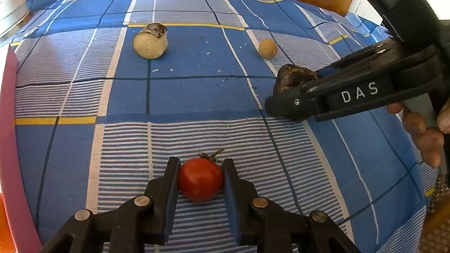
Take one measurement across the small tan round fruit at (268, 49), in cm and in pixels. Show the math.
Real size ≈ 2.4 cm
Endpoints: (261, 40), (274, 57)
Apparent size = √((274 - 261)² + (57 - 40)²) = 21 px
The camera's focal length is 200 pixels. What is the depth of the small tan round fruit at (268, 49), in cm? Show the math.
Distance from the camera = focal length × real size / apparent size = 200 × 2.4 / 21 = 22.9 cm
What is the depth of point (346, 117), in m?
0.171
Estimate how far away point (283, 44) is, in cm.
25.1
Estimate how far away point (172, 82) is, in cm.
17.4
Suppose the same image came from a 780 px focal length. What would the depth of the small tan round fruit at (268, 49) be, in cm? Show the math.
Distance from the camera = focal length × real size / apparent size = 780 × 2.4 / 21 = 89.1 cm
